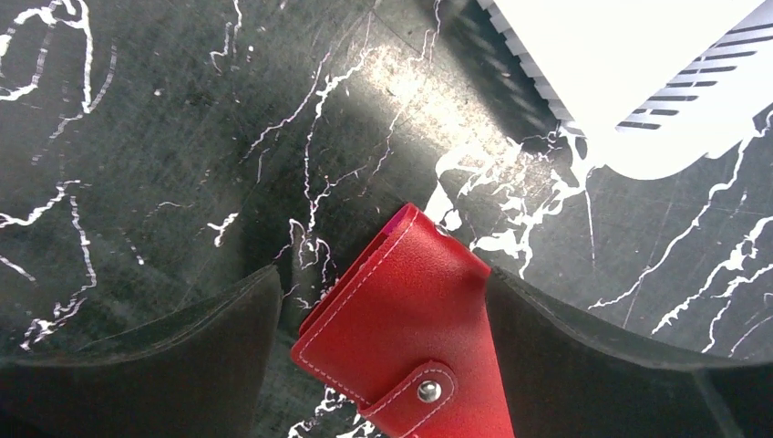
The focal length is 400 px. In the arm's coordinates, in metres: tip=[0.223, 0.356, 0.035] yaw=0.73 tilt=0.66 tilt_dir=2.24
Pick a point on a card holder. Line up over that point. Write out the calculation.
Card holder: at (401, 338)
Going straight down, the gripper lands at: (382, 273)
Error right in the picture ≈ 0.007 m
Error up in the picture ≈ -0.027 m
Picture right, in the arm's axes = (cos(yaw), sin(yaw)) = (cos(0.73), sin(0.73)) = (0.745, 0.667)
Picture up, in the arm's axes = (-sin(yaw), cos(yaw)) = (-0.667, 0.745)
Move = error right × picture right + error up × picture up = 0.007 × (0.745, 0.667) + (-0.027) × (-0.667, 0.745) = (0.023, -0.015) m
Target = tip + move = (0.223, 0.356) + (0.023, -0.015) = (0.246, 0.341) m
Distance to move = √(0.023² + (-0.015)²) = 0.027 m
Lined up already (within 0.02 m)? 0.027 ≥ 0.02, so no
